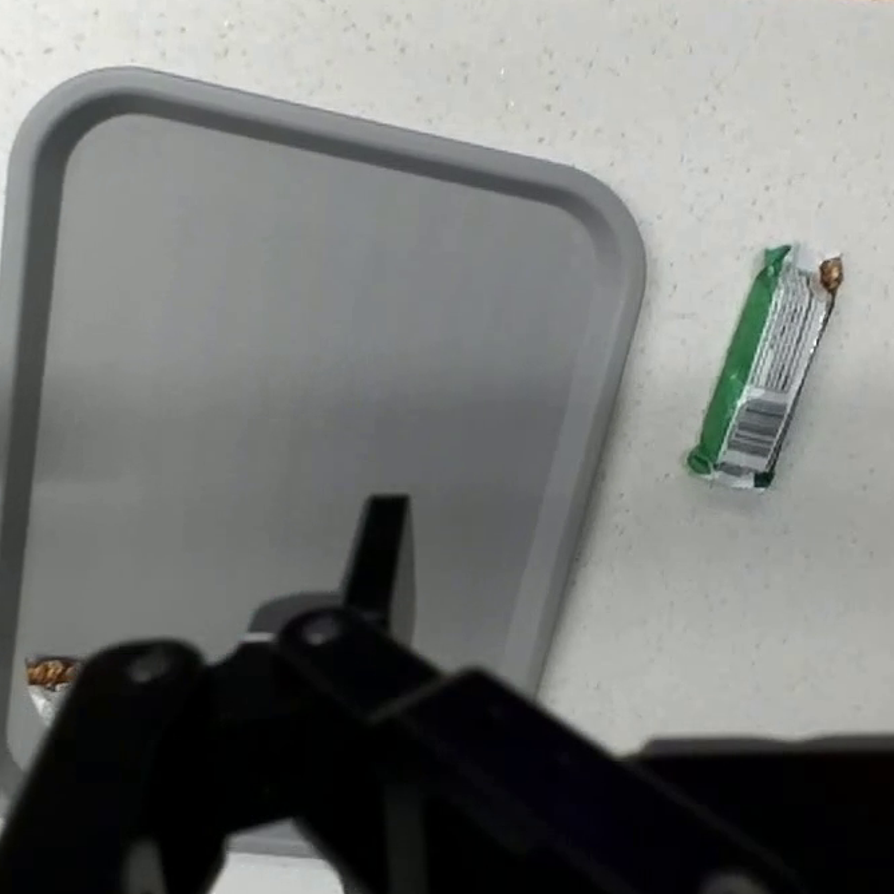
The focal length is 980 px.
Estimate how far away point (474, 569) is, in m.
0.546
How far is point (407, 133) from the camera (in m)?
0.462
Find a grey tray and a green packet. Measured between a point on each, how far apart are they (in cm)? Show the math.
Grey tray: pixel (319, 304), depth ≈ 49.2 cm
Green packet: pixel (788, 300), depth ≈ 50.2 cm
Difference across the image ≈ 24.0 cm
Depth difference = 50.2 - 49.2 = 1.0 cm
Straight-line distance = sqrt(difference across the image^2 + depth difference^2) = sqrt(24.0^2 + 1.0^2) = 24.0 cm
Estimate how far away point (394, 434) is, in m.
0.518
